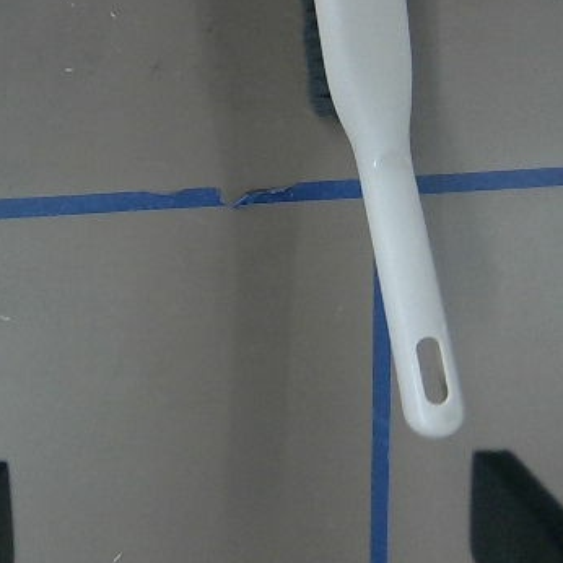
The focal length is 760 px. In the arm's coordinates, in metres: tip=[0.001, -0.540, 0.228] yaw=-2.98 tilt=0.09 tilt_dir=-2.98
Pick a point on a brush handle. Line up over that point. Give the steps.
Brush handle: pixel (427, 373)
Going straight down, the gripper lands at: (168, 269)
Offset right in the picture ≈ 0.101 m
Offset up in the picture ≈ -0.031 m
Picture right, in the arm's axes = (cos(yaw), sin(yaw)) = (cos(-2.98), sin(-2.98)) = (-0.987, -0.161)
Picture up, in the arm's axes = (-sin(yaw), cos(yaw)) = (0.161, -0.987)
Move = offset right × picture right + offset up × picture up = 0.101 × (-0.987, -0.161) + (-0.031) × (0.161, -0.987) = (-0.105, 0.014) m
Target = tip + move = (0.001, -0.540) + (-0.105, 0.014) = (-0.104, -0.526) m
Distance to move = √((-0.105)² + 0.014²) = 0.106 m
Lined up to begin with (within 0.02 m)? 0.106 ≥ 0.02, so no
